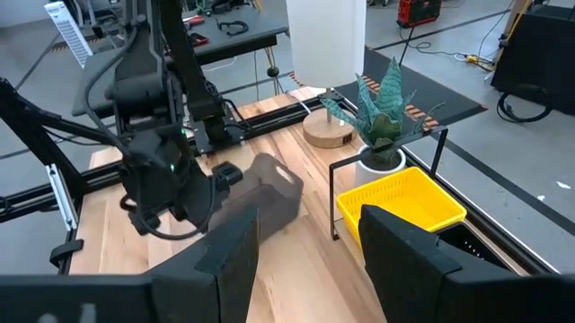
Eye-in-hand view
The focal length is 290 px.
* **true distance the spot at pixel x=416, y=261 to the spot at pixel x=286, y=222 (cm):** 52.8
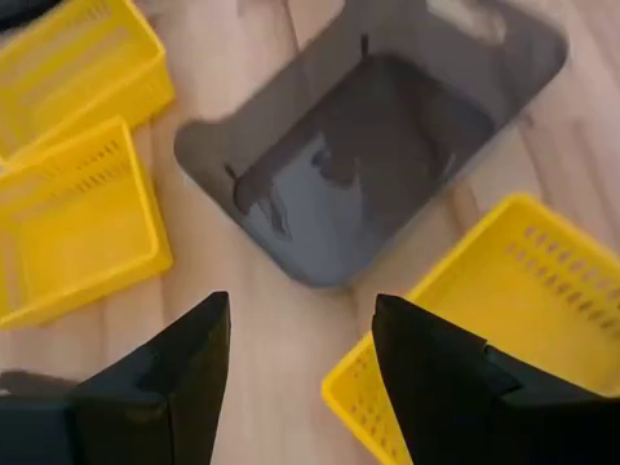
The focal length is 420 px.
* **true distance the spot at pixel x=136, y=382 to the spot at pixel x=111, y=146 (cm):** 29.2
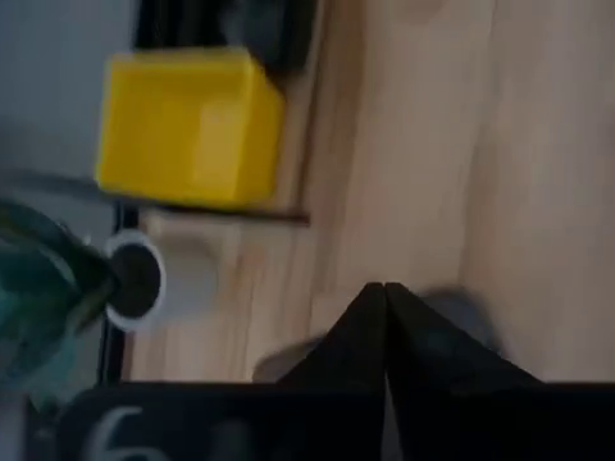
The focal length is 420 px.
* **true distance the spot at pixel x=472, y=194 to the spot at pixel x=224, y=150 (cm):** 22.9
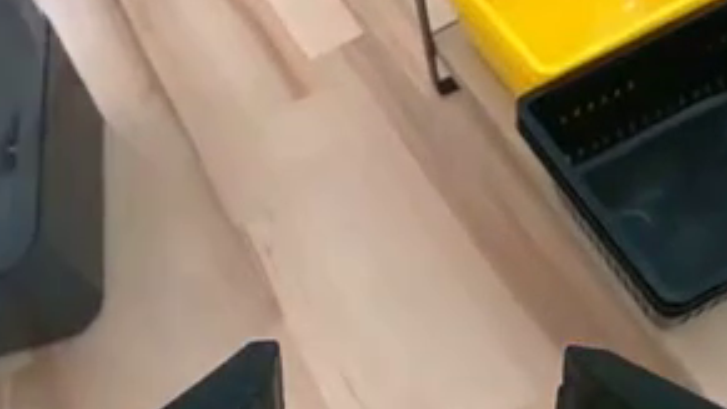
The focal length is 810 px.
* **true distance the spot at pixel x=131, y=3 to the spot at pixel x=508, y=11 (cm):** 31.1
